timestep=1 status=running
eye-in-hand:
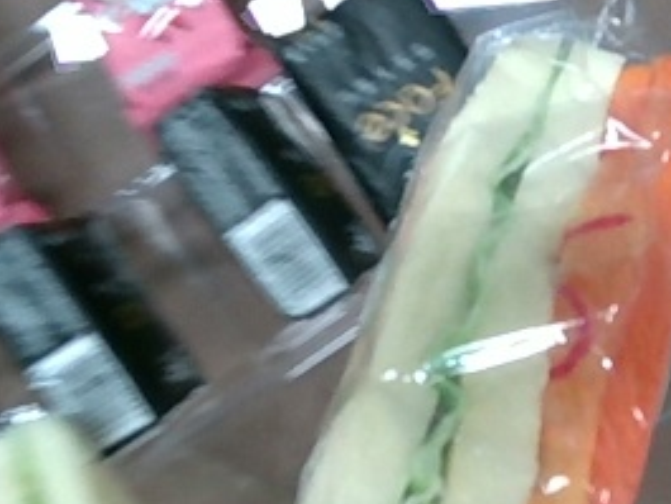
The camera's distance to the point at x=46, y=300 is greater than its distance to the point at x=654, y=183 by 6.6 inches.
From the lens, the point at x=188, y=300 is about 17.5 inches away.
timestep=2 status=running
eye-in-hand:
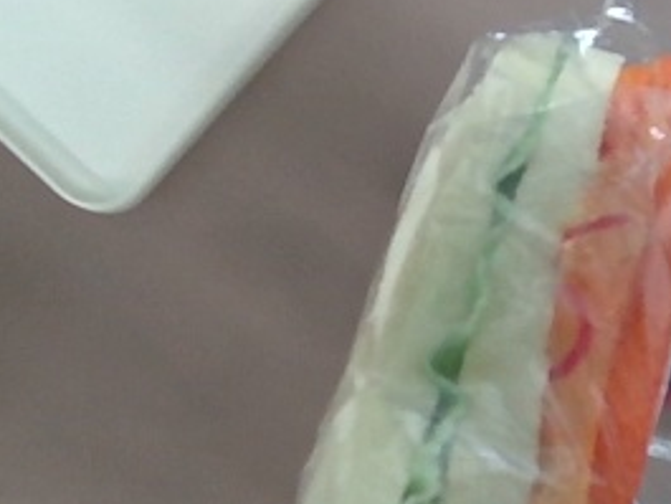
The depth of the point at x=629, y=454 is 5.1 inches.
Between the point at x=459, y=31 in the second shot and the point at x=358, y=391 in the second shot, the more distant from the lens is the point at x=459, y=31 in the second shot.
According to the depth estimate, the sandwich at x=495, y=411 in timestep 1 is 4.9 inches from the camera.
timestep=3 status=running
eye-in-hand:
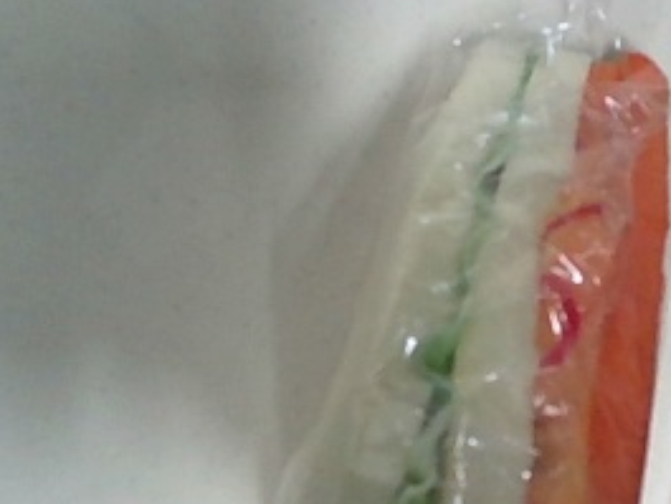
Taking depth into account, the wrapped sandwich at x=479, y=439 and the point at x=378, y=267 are 3.6 inches apart.
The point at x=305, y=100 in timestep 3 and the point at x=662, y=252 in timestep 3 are 3.4 inches apart.
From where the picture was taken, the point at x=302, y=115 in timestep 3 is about 8.1 inches away.
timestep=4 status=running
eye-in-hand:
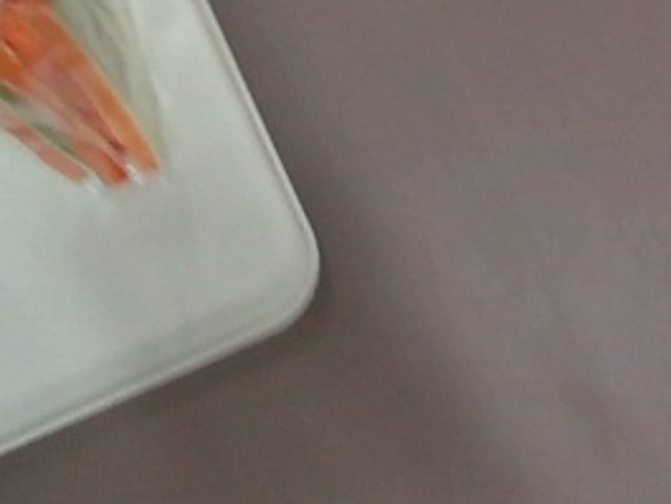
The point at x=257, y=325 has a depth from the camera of 18.0 inches.
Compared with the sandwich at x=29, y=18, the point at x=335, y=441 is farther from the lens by 3.1 inches.
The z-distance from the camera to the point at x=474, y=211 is 17.8 inches.
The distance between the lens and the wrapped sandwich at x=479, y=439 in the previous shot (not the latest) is 4.8 inches.
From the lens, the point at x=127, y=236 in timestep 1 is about 17.7 inches away.
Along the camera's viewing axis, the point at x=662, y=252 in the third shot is 5.8 inches out.
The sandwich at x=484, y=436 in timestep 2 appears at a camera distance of 4.9 inches.
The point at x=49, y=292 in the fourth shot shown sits 18.4 inches from the camera.
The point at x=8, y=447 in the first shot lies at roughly 11.5 inches from the camera.
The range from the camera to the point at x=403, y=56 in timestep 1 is 12.0 inches.
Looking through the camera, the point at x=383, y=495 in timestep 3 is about 4.7 inches away.
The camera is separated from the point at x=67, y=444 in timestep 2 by 24.7 inches.
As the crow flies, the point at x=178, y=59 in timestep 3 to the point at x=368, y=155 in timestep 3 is 1.7 inches.
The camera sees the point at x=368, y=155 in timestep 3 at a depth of 8.2 inches.
